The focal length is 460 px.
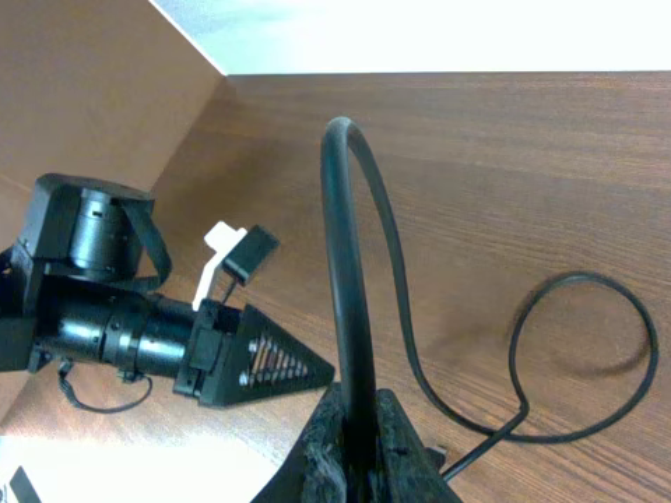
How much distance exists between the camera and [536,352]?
40.9cm

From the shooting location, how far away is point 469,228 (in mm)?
507

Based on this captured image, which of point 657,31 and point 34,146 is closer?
point 657,31

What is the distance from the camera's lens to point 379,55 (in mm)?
685

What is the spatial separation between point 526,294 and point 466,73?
34.4 centimetres

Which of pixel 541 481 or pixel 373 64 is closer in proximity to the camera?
pixel 541 481

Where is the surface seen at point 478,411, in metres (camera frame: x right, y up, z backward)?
(0.134, -0.149, -0.413)

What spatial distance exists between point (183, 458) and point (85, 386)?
0.289 m

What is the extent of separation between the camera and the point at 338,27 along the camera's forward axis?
0.677 meters

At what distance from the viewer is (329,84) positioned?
0.789 metres

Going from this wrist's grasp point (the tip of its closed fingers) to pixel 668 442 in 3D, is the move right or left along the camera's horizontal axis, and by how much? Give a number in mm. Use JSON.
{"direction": "right", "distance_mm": 248}

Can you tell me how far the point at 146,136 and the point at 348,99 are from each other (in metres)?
0.442

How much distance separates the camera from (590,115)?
19.14 inches

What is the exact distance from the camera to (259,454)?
525mm

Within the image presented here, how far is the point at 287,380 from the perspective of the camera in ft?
1.021

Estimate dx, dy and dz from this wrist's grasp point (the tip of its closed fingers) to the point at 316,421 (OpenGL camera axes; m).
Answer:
(-0.009, 0.006, 0.020)

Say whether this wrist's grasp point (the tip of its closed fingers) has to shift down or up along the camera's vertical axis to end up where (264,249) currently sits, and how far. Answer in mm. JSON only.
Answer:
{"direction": "up", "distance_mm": 36}

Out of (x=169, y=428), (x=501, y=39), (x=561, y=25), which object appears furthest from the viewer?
(x=169, y=428)

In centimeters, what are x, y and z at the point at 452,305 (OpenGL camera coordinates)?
(12.5, -5.7, -47.7)

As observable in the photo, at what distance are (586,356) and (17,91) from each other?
0.901 m

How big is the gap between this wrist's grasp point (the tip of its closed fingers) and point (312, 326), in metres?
0.477

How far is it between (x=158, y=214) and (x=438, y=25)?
2.017ft

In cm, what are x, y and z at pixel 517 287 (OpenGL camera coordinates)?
(18.4, -3.6, -44.5)

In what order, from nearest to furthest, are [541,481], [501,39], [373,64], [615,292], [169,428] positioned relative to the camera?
[541,481]
[615,292]
[501,39]
[169,428]
[373,64]

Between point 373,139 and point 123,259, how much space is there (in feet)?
1.420

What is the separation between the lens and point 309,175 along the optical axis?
703mm
